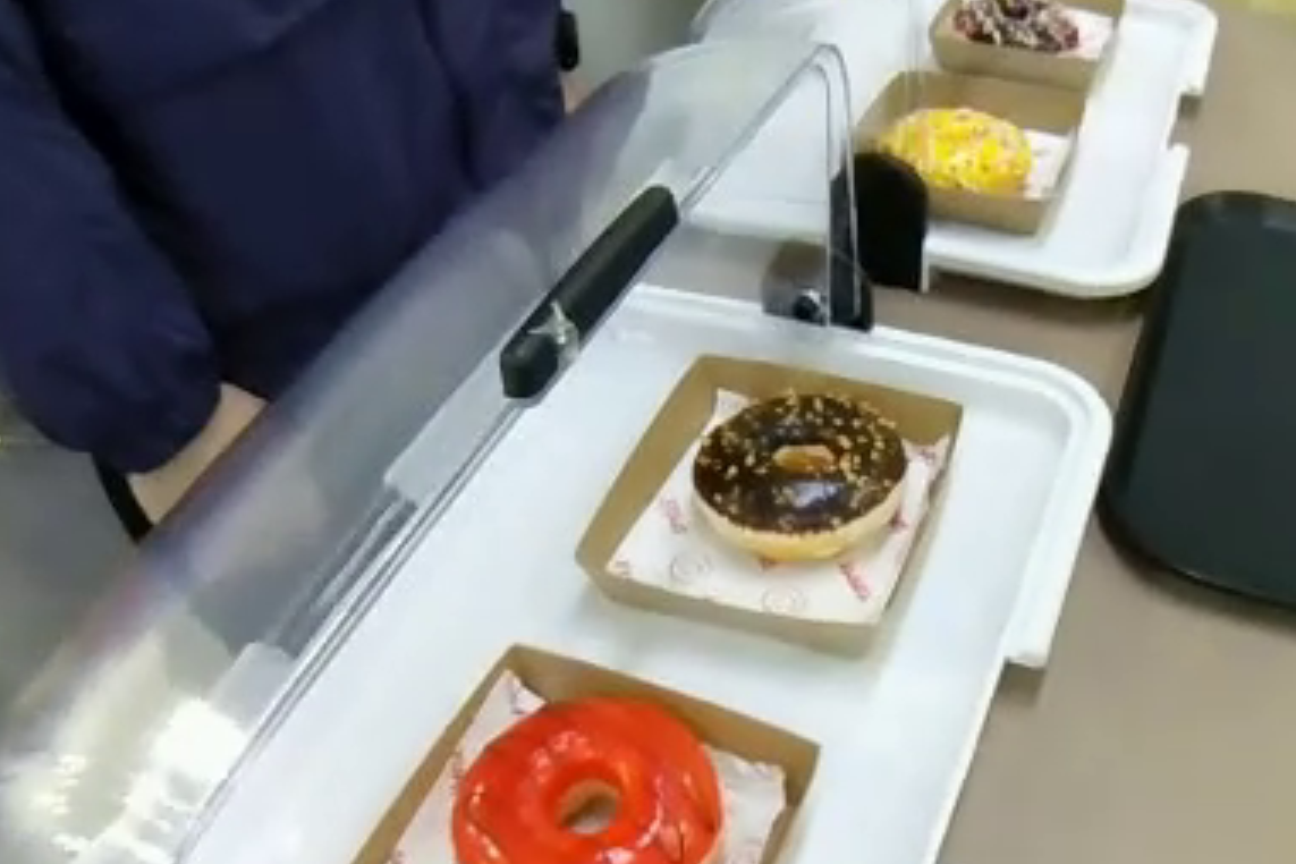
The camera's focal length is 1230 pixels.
<question>5.2 centimetres of clearance, enough for the chocolate donut @ (797, 477)? Format: JSON</question>
<answer>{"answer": false}</answer>
<question>How much distance lies between the red donut @ (624, 756) and the chocolate donut @ (797, 477), point to point? (in centimetres) Format: JSON</question>
<answer>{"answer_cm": 16.1}</answer>
<question>Distance of the chocolate donut @ (797, 477) from the lens? (in centimetres) Format: JSON</question>
<answer>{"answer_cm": 53.1}</answer>
<question>Quick one: depth of the red donut @ (624, 756)? (in centimetres) Format: JSON</question>
<answer>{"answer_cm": 42.7}</answer>
